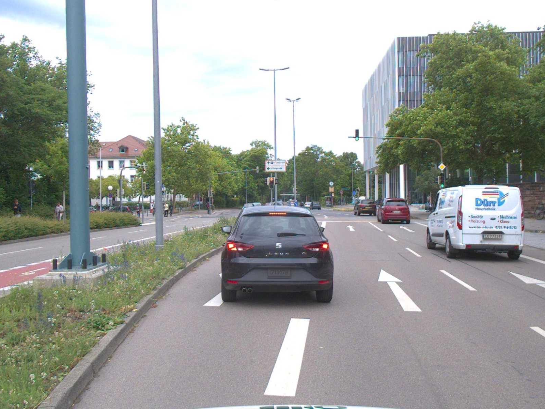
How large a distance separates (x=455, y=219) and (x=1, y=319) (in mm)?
11991

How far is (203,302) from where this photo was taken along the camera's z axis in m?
8.44

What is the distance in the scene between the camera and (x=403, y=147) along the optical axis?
45.8m

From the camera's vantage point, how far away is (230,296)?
776cm

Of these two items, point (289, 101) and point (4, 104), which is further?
point (289, 101)

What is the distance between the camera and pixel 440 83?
172 ft

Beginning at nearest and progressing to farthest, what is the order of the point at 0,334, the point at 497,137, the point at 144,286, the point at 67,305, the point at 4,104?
the point at 0,334, the point at 67,305, the point at 144,286, the point at 4,104, the point at 497,137

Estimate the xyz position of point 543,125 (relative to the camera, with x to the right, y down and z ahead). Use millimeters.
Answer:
(13570, -3762, 27534)

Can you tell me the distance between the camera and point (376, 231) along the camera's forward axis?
27348 millimetres

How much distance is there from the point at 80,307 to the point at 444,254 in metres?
12.4

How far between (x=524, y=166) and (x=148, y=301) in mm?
46164

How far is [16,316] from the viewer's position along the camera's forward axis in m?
6.43

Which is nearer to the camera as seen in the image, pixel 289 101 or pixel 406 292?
pixel 406 292

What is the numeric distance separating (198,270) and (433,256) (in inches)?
291

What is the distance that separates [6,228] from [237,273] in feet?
65.1

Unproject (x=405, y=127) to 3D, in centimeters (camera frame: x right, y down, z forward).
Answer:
(1110, -616, 4595)

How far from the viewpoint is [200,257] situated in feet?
46.3

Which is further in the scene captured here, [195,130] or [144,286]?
[195,130]

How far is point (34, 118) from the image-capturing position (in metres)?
39.0

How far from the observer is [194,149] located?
75.6 m

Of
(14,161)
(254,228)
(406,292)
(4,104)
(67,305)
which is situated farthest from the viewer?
(4,104)

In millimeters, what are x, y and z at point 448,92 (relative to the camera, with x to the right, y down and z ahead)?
(14894, -9042, 46587)

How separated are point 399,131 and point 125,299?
41245 mm
